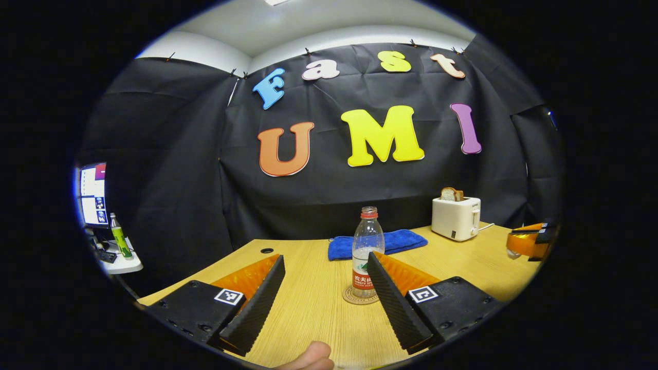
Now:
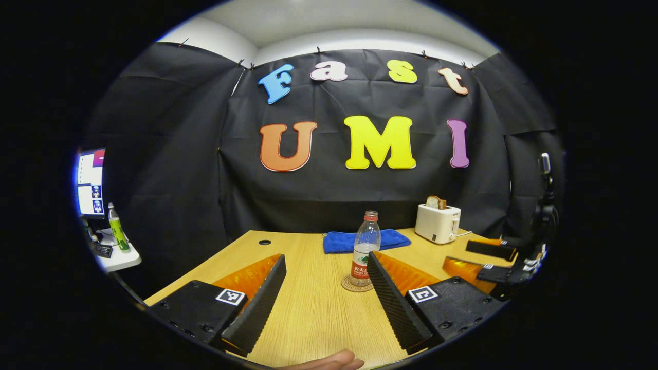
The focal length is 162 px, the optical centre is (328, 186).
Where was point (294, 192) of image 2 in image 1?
[296, 196]
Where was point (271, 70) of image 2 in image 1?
[264, 76]
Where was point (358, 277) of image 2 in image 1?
[361, 288]
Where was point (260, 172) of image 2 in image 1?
[260, 179]
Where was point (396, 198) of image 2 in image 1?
[407, 194]
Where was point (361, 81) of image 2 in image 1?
[354, 76]
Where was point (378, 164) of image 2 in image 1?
[383, 159]
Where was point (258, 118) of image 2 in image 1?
[255, 125]
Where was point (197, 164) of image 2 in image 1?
[198, 174]
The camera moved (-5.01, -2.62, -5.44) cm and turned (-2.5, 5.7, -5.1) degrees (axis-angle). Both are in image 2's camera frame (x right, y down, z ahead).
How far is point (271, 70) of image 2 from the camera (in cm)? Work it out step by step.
Same point in image 1: (264, 76)
Lens distortion: too large to triangulate
Estimated depth ≈ 75.5 cm
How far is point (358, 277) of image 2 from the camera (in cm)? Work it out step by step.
Same point in image 1: (361, 288)
Lens distortion: too large to triangulate
Estimated depth ≈ 30.5 cm
